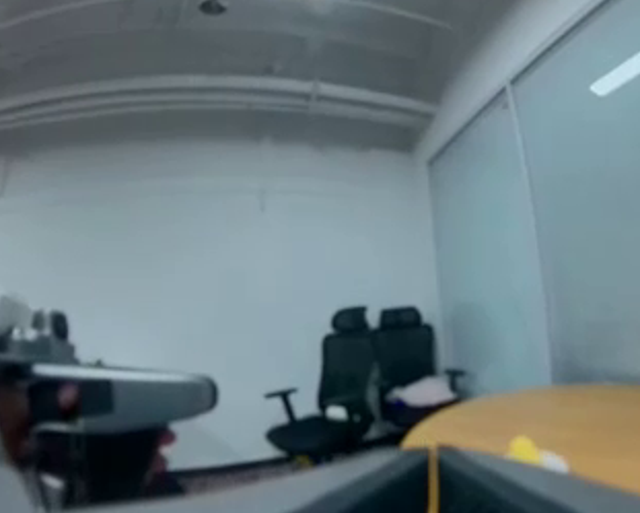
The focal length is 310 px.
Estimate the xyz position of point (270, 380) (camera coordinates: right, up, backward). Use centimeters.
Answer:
(-40.6, -91.2, -231.5)

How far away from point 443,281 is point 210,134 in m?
2.321

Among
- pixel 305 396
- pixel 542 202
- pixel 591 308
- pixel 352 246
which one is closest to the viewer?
pixel 591 308

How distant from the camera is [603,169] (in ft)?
2.931

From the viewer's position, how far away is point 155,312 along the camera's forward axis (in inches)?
94.35

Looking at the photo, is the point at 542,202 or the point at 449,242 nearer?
the point at 542,202

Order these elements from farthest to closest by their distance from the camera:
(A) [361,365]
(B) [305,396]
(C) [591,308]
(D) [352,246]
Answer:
(D) [352,246] → (B) [305,396] → (A) [361,365] → (C) [591,308]

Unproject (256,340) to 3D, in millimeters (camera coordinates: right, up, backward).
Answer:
(-499, -622, -2382)

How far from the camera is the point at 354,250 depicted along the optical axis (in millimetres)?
2573

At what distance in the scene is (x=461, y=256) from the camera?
6.611 feet

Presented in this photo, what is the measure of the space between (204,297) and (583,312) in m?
2.460

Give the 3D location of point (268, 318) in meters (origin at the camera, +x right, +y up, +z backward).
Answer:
(-0.402, -0.460, -2.425)

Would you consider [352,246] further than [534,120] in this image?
Yes

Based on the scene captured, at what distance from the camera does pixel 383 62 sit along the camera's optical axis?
289.9 cm

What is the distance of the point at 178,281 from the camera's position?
8.057 feet

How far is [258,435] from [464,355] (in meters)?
1.674

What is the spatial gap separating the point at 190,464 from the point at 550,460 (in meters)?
2.555

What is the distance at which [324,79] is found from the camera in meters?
2.787

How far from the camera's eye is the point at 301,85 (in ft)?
7.435

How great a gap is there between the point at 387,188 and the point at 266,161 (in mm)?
1061

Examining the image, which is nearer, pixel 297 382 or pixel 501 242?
pixel 501 242

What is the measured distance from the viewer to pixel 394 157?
2820 millimetres

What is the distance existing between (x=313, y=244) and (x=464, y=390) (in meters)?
1.638
